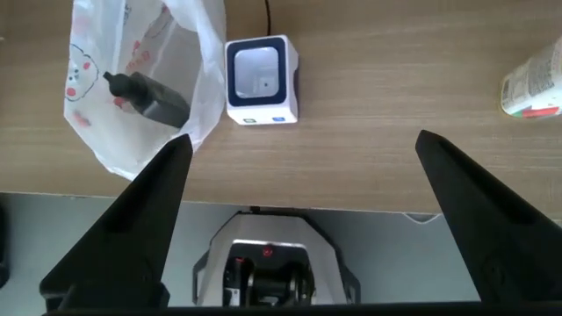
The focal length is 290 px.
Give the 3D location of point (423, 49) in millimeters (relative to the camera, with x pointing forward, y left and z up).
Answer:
(400, -203, 151)

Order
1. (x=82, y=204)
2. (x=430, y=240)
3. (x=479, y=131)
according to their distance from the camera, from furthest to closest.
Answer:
(x=82, y=204) → (x=430, y=240) → (x=479, y=131)

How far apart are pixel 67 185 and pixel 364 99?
0.544m

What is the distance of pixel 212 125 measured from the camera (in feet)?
1.490

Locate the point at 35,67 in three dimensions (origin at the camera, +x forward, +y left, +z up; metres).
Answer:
(0.585, 0.502, 0.185)

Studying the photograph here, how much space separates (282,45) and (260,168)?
0.585 ft

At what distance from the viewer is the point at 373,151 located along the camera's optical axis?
39.9cm

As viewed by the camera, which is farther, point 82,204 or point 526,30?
point 82,204

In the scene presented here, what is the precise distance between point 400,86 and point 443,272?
867 mm

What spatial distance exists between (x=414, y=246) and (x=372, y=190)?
2.554 feet

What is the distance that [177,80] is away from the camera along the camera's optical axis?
0.490m

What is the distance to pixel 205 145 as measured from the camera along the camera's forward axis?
1.522ft

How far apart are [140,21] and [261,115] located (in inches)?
10.71

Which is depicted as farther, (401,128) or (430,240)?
(430,240)

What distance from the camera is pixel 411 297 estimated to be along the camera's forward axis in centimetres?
100.6

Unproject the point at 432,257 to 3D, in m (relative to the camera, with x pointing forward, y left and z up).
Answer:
(1.003, -0.542, -0.357)

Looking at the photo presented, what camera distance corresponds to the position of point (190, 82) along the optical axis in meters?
0.480

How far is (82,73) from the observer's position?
0.406 meters

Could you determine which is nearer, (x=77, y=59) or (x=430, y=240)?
(x=77, y=59)

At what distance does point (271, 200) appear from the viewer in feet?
1.396

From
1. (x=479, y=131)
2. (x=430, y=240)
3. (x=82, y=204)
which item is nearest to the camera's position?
(x=479, y=131)

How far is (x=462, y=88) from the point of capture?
1.249 ft

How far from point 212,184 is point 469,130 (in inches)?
14.67
